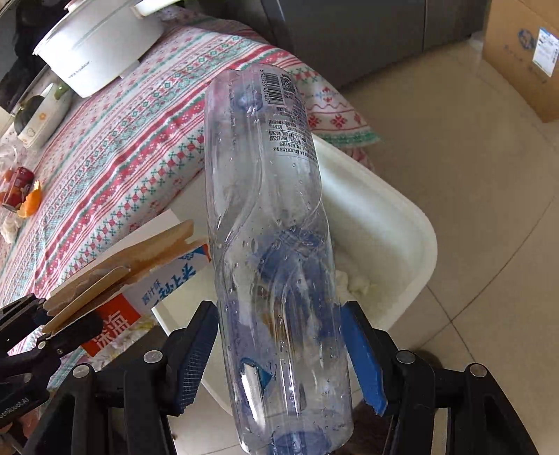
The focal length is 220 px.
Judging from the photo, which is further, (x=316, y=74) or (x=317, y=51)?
(x=317, y=51)

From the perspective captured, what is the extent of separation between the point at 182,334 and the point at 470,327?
0.451 meters

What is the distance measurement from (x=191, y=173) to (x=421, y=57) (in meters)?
0.724

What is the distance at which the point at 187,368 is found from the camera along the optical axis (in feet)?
0.224

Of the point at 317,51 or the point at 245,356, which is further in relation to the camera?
the point at 317,51

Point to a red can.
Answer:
[17, 189]

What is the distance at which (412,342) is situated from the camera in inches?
13.14

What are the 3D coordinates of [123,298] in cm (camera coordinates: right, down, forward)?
(-9.1, 3.7, 12.1)

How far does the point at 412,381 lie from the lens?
2.23 inches

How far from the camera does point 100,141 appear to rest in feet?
0.861

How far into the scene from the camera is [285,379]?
0.079 metres

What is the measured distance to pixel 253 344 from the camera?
0.083 metres

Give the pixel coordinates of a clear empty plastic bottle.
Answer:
[269,224]

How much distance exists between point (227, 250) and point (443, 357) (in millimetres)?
416

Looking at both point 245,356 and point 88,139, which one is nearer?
point 245,356

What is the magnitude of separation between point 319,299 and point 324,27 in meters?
0.485

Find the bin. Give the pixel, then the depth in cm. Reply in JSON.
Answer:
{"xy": [394, 217], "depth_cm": 19.9}

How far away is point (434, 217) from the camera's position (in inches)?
14.98

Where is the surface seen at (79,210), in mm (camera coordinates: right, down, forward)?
(-231, -27, 216)

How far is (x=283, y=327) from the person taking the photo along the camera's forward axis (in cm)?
8.4
